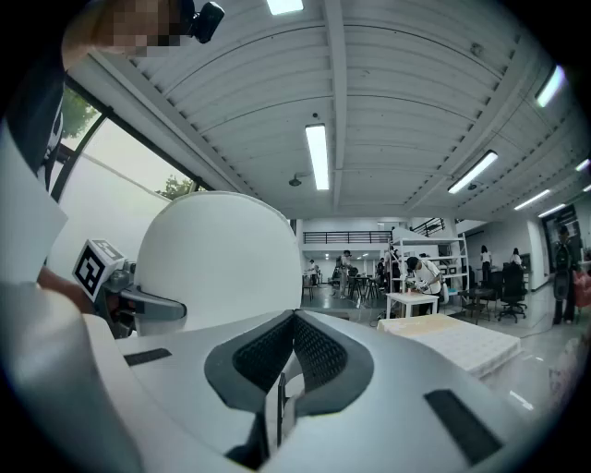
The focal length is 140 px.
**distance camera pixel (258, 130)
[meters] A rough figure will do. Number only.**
1.5

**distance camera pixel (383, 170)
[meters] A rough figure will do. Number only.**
2.0

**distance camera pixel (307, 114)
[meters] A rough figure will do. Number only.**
1.3

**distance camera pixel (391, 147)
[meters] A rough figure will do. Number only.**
1.5

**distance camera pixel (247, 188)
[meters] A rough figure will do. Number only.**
2.7

